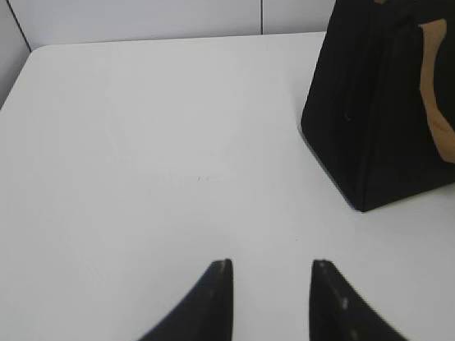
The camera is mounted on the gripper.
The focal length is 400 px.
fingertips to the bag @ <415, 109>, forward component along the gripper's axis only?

27.5 centimetres

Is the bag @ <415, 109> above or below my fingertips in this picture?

above

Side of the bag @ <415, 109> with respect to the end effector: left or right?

right

